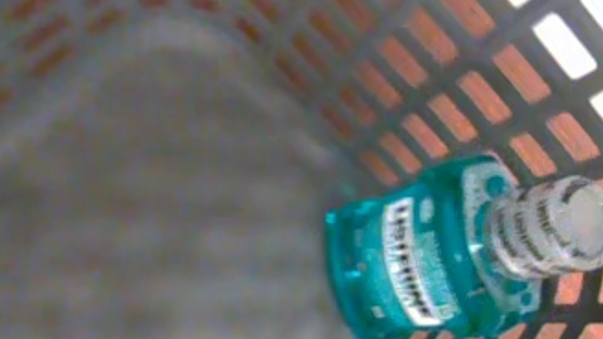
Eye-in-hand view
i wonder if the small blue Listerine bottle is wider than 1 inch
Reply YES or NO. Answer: YES
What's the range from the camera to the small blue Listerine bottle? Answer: 9.2 inches
